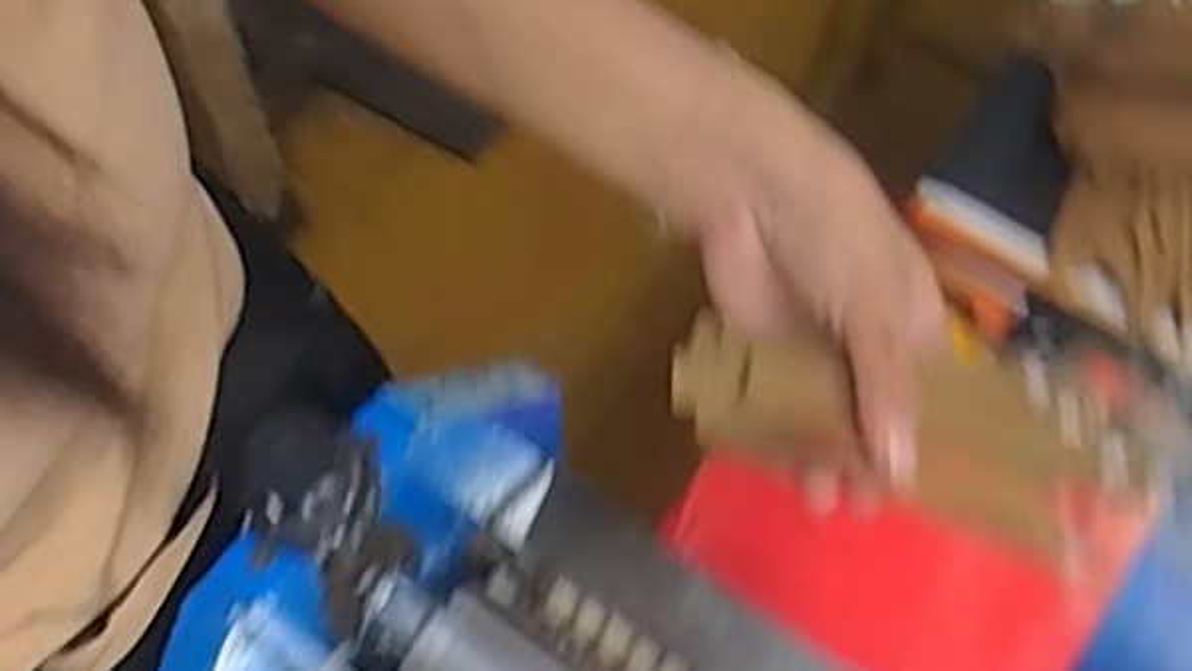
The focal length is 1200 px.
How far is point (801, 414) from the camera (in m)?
0.39
